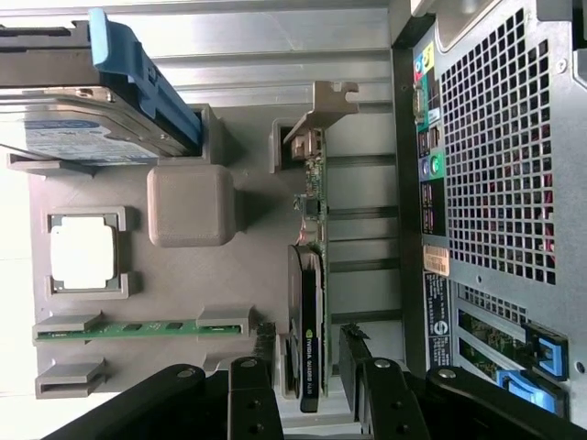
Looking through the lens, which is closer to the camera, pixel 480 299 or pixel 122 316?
pixel 480 299

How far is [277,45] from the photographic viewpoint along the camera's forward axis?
0.268m

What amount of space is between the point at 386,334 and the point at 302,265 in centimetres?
12.2

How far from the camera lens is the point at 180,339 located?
0.877 ft

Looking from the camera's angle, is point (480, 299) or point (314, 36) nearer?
point (480, 299)

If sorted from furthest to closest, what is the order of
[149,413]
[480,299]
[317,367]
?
1. [480,299]
2. [317,367]
3. [149,413]

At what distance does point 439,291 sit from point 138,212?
0.225 metres

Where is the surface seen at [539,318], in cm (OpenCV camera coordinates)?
(9.8, 3.7, 14.1)

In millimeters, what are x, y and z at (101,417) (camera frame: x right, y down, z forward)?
(-41, 42, 77)

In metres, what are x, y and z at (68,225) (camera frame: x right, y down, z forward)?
(-0.155, 0.001, 0.247)

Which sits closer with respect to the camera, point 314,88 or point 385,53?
point 314,88

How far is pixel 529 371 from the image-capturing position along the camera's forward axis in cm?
14.7

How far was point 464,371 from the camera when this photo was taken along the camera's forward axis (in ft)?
0.328

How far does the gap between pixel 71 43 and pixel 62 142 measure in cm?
8.3

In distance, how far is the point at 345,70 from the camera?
0.886ft

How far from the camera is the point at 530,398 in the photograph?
14.2cm

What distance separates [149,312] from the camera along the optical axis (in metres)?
0.266

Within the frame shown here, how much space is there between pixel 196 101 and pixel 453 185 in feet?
0.618

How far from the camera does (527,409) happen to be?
0.081 m

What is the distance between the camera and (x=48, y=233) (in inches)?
9.88

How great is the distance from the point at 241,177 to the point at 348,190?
80mm

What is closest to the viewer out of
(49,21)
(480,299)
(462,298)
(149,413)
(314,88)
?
(149,413)

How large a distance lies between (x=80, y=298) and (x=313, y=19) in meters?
0.264
